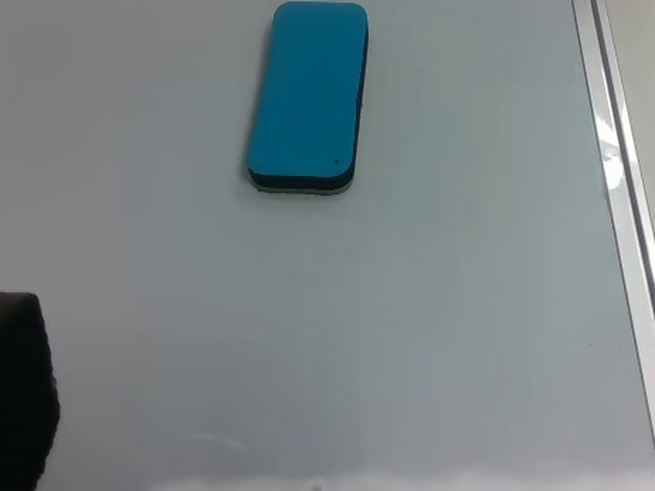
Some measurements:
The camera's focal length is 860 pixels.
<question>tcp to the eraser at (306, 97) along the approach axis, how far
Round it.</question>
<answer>31 centimeters.</answer>
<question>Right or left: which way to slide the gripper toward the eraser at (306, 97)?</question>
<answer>Left.</answer>
